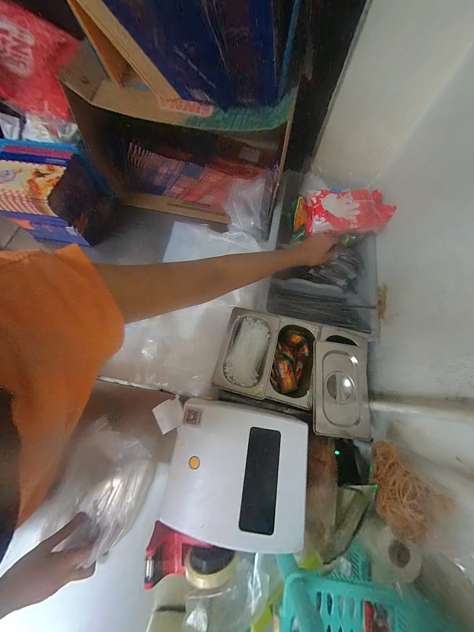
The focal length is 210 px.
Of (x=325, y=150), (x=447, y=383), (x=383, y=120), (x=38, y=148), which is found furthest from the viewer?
(x=325, y=150)

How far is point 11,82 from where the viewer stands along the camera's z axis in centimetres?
43.7

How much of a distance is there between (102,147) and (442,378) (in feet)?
2.867

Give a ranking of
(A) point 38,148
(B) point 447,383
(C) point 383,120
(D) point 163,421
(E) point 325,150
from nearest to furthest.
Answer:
(B) point 447,383 → (D) point 163,421 → (A) point 38,148 → (C) point 383,120 → (E) point 325,150

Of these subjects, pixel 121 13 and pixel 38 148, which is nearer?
pixel 121 13

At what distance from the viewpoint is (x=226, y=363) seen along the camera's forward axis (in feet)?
1.477

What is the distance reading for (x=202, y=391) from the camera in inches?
19.22

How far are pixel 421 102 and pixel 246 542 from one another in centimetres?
92.9

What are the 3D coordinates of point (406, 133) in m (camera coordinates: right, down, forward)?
(0.437, -0.472, 0.540)

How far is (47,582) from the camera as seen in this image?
0.339 m

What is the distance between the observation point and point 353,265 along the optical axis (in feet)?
1.786

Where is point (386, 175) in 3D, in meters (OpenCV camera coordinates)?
(0.448, -0.421, 0.627)

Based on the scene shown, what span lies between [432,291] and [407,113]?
462 millimetres

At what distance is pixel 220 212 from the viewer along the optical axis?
67.5cm

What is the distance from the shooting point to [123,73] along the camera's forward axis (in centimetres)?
43.6

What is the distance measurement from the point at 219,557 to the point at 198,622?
0.307 feet

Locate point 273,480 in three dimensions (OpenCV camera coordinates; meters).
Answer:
(0.054, 0.245, 0.311)

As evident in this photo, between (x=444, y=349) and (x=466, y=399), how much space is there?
88 millimetres

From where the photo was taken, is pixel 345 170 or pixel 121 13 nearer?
pixel 121 13

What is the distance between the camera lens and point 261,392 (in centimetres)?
41.1

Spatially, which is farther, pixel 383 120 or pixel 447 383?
pixel 383 120

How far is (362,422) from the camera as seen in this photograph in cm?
40.6

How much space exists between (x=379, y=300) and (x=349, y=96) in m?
0.507
